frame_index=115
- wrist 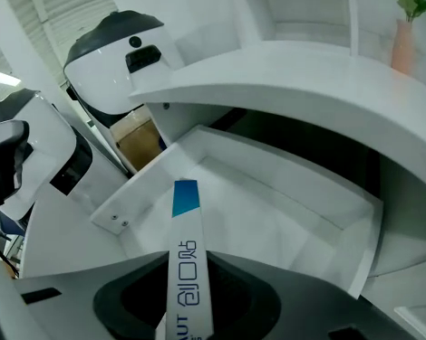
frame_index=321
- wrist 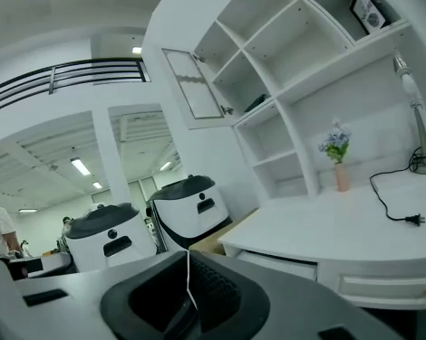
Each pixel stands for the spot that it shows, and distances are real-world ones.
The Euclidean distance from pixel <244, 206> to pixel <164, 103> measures 170.9 cm.
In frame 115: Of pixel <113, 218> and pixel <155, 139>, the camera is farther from pixel <155, 139>.
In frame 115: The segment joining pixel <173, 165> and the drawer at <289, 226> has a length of 24.4 cm.
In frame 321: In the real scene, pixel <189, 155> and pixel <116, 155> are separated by 87.9 cm, point to point.
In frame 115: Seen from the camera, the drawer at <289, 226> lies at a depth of 19.8 cm.
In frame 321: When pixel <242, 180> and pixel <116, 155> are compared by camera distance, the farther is pixel <116, 155>.
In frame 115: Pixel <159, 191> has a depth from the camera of 28.2 cm.
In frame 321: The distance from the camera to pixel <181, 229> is 85.8 cm.
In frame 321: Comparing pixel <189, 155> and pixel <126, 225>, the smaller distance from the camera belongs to pixel <126, 225>.
